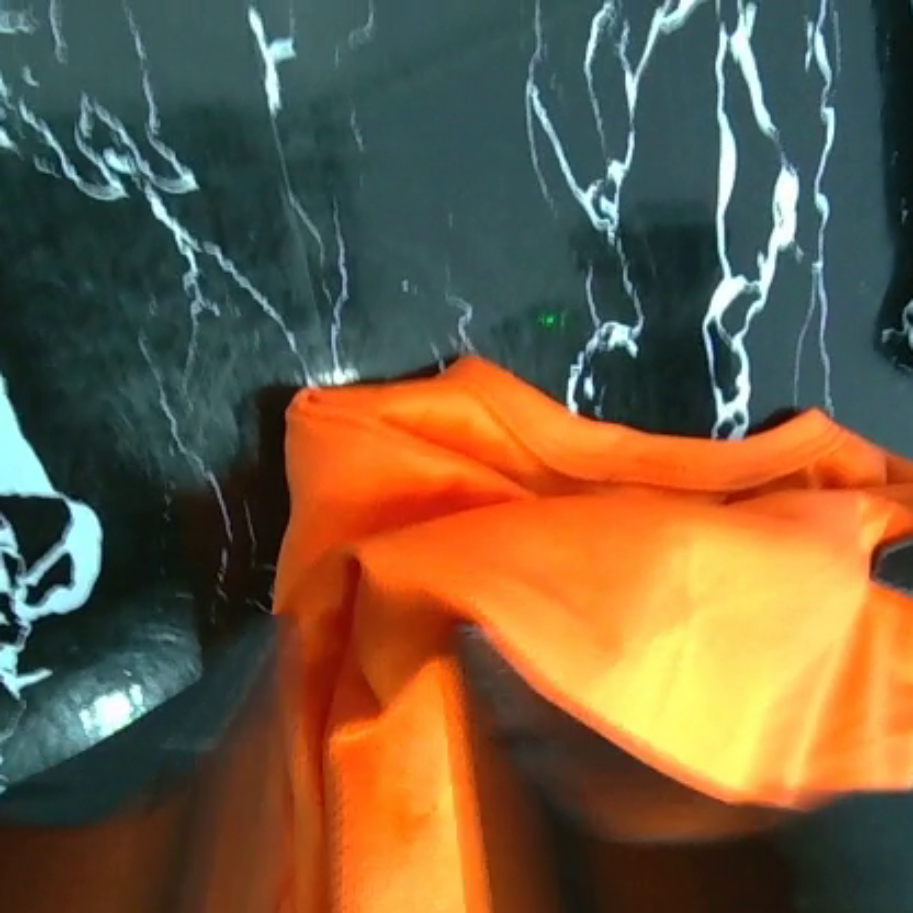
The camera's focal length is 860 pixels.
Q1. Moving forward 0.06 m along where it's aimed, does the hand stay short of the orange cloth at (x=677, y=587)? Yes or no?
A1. No.

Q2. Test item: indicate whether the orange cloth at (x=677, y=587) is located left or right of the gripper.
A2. Right.

